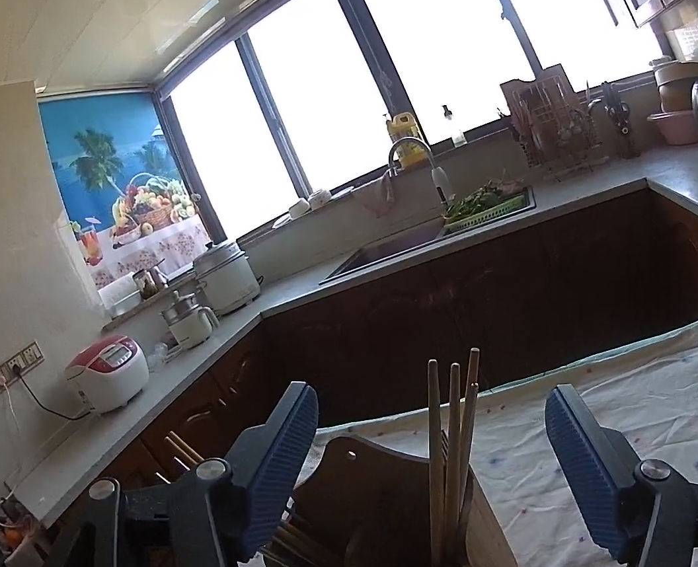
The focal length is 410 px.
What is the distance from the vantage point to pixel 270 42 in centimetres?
194.1

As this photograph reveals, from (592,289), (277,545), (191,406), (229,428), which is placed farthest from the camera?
(229,428)

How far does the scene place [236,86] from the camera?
2.09 meters

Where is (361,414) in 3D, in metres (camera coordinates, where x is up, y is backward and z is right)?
(-0.523, -1.576, 0.040)

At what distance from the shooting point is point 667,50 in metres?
1.16

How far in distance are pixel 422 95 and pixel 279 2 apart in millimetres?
966

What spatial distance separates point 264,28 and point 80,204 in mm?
1334

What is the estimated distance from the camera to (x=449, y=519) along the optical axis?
7.38 inches

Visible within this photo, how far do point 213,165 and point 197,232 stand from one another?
41.6 centimetres

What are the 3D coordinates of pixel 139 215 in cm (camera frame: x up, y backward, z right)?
(35.4, -196.1, -113.7)

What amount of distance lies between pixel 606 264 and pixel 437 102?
1.11 meters

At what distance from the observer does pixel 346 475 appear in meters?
0.26

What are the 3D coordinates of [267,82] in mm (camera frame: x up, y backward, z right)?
(1089, -2032, -491)

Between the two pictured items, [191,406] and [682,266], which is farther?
[191,406]

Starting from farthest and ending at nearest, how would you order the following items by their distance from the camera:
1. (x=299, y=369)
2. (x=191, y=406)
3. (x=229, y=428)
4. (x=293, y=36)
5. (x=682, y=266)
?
1. (x=293, y=36)
2. (x=299, y=369)
3. (x=229, y=428)
4. (x=191, y=406)
5. (x=682, y=266)

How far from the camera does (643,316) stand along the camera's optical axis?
3.349ft

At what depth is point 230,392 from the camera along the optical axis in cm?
133.2

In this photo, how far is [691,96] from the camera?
87.7 cm

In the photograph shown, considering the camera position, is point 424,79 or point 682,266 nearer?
point 682,266

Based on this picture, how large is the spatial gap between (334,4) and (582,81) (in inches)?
50.28

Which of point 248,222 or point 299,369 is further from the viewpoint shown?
point 248,222

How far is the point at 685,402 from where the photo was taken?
295mm

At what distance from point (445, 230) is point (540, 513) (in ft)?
3.71
